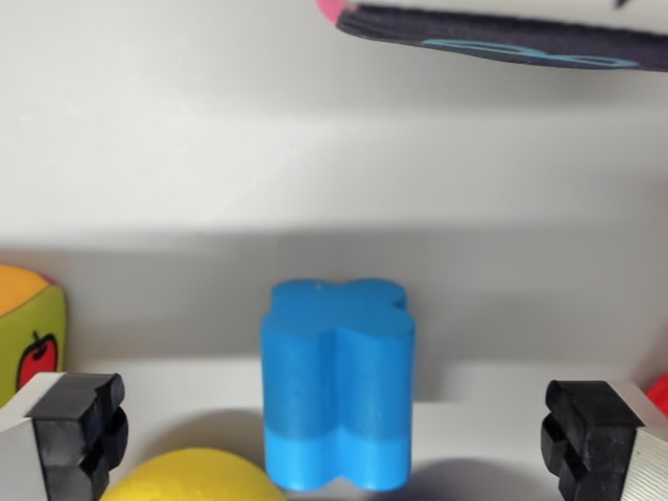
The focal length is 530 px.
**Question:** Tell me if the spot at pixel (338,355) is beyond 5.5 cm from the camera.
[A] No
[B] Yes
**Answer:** B

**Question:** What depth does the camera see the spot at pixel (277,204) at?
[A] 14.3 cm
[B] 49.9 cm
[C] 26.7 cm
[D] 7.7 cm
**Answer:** A

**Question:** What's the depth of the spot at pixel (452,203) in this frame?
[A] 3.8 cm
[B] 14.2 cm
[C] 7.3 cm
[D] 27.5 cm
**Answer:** B

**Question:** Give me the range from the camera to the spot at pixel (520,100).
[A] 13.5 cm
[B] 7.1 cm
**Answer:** A

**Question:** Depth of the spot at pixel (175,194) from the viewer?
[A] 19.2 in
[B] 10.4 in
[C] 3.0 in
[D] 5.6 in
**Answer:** D

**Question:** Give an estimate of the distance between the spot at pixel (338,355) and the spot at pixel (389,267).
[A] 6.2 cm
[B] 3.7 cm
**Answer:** B

